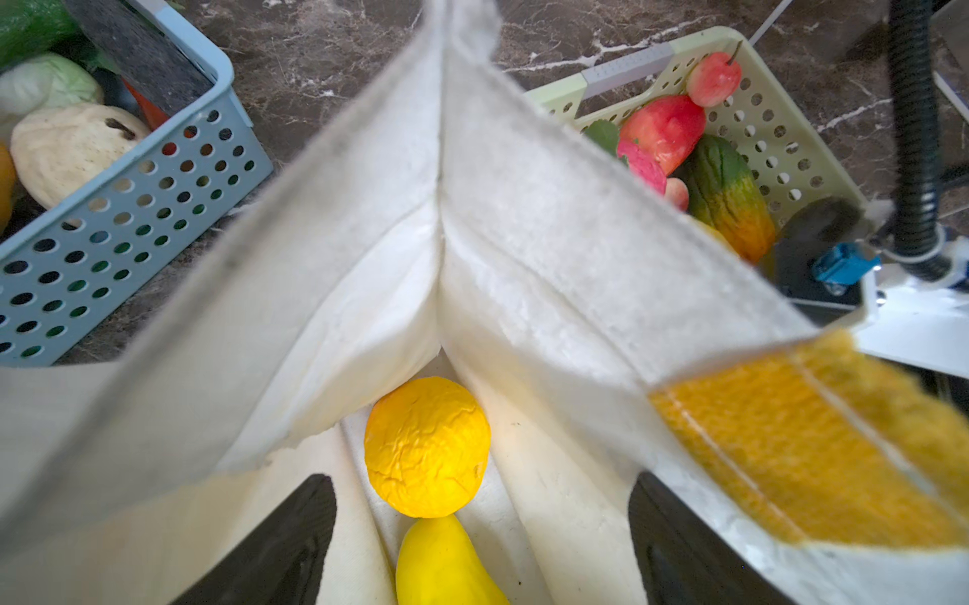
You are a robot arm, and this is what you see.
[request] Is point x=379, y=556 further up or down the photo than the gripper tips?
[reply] down
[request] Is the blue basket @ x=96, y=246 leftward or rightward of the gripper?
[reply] left
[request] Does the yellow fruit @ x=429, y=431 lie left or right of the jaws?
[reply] left
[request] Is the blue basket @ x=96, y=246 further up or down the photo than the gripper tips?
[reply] up
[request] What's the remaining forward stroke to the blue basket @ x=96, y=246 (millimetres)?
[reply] around 129 millimetres
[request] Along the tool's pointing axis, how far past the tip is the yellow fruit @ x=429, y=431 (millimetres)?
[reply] around 68 millimetres
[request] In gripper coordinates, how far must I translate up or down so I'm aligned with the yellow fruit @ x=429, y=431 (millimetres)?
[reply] 47 millimetres down
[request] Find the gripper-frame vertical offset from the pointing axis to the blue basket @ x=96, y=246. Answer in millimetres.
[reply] 28 millimetres up
